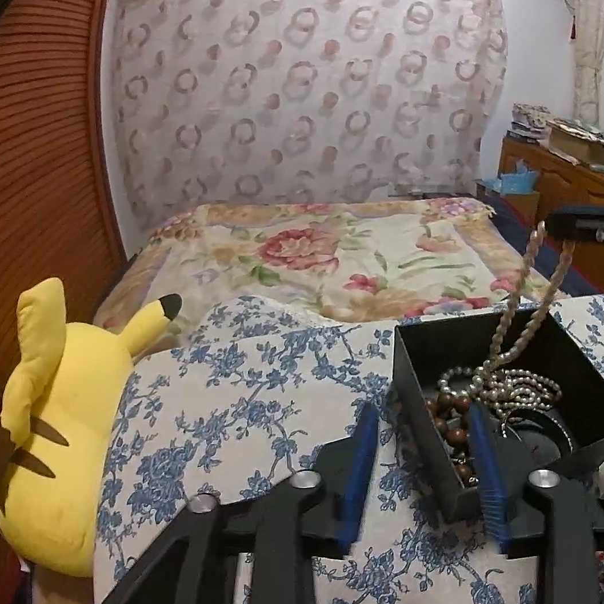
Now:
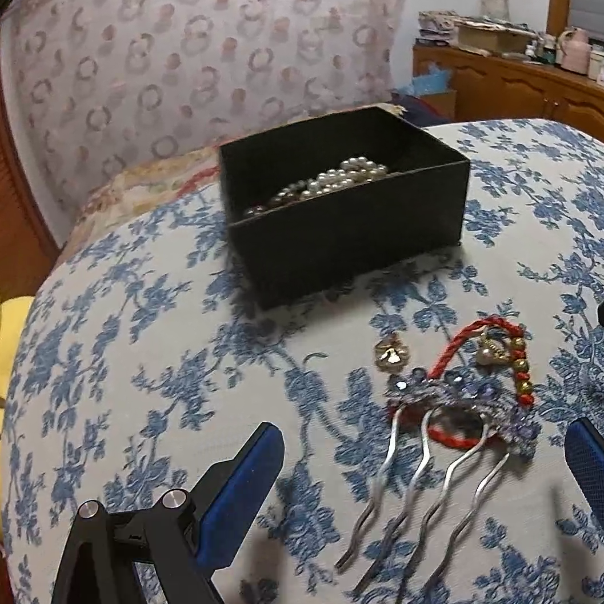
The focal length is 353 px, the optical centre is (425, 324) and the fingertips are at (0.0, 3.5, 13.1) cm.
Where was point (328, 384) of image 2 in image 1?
[505, 595]
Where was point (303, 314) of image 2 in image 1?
[482, 532]
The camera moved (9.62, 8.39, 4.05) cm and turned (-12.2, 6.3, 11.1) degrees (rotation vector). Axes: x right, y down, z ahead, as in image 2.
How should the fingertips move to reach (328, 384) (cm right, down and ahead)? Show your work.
Match in image 1: (505, 595)
Lens distortion: too large to triangulate
Depth ≈ 15.0 cm
Right of the camera ≈ -4.2 cm
Down from the camera ≈ 2.7 cm
From the fingertips = (right, down, depth) − fingertips = (-4.2, 2.7, 15.0) − (0.0, 3.5, 13.1) = (-4.2, -0.8, 1.9) cm
Is that point where the fingertips would close? no
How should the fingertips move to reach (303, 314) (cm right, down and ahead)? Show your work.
Match in image 1: (482, 532)
Lens distortion: too large to triangulate
Depth ≈ 17.5 cm
Right of the camera ≈ -6.3 cm
Down from the camera ≈ -0.5 cm
From the fingertips = (right, down, depth) − fingertips = (-6.3, -0.5, 17.5) − (0.0, 3.5, 13.1) = (-6.3, -4.0, 4.4) cm
Is that point where the fingertips would close? no
